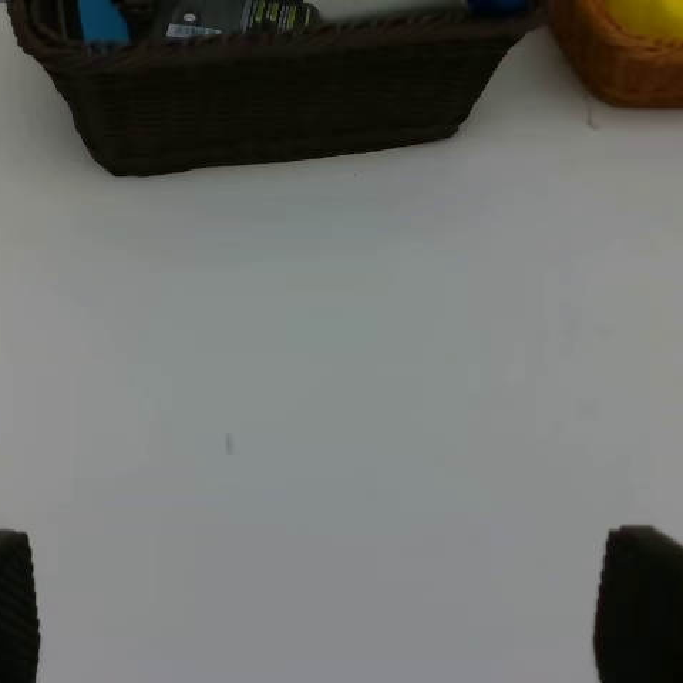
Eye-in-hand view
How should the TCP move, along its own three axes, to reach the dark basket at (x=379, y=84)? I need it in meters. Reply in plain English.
Move the gripper 0.049 m to the right, 0.018 m up and 0.426 m forward.
